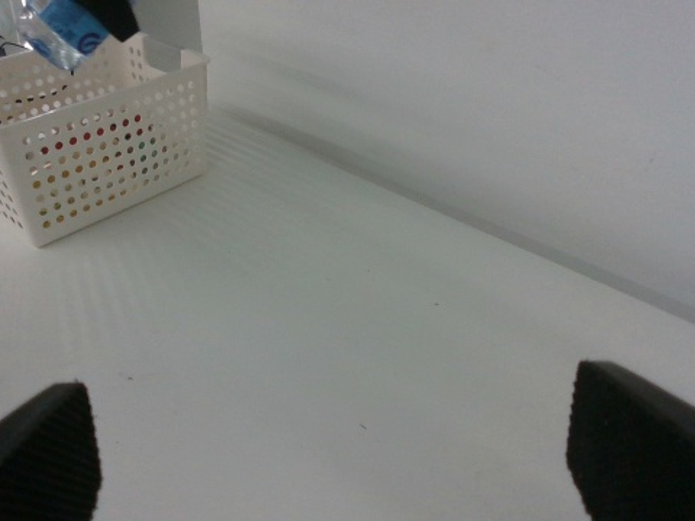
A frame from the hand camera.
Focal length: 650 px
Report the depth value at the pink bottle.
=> Not in view.
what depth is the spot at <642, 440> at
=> 97mm.
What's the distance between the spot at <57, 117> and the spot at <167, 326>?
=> 239mm.
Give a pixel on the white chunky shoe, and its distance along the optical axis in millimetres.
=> White chunky shoe not found.
